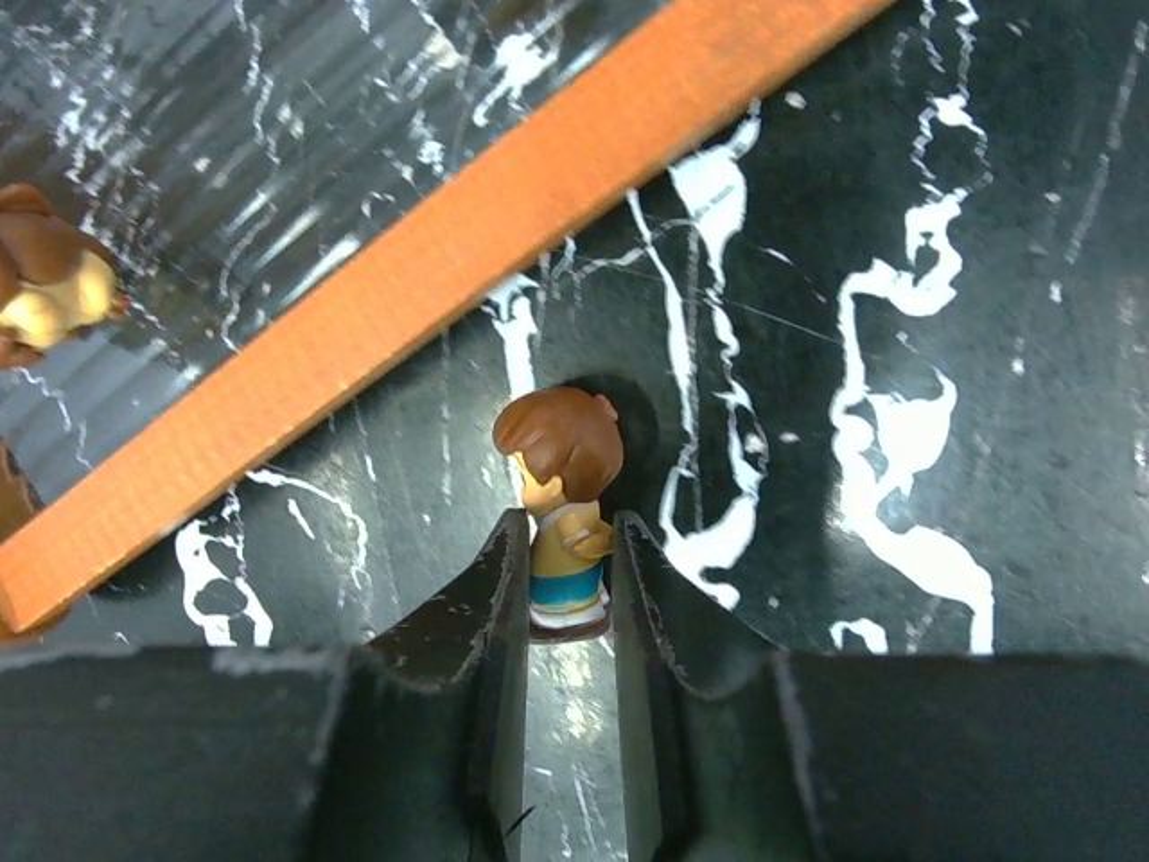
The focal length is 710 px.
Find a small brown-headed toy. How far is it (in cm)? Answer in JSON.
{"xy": [58, 270], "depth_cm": 13.6}
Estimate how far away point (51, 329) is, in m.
0.137
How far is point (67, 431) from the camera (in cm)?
18.7
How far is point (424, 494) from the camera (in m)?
0.166
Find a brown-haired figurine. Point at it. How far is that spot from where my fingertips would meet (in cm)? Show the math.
Where the fingertips would meet: pixel (573, 530), depth ≈ 14.9 cm
Brown-haired figurine: pixel (561, 431), depth ≈ 13.5 cm
Ahead = object depth - fingertip depth = 13.5 - 14.9 = -1.4 cm
Right of the fingertips ≈ -0.2 cm
Down from the fingertips ≈ -2.1 cm
Total distance = √(ahead² + right² + down²) = √((-1.4)² + (-0.2)² + (-2.1)²) = 2.5 cm
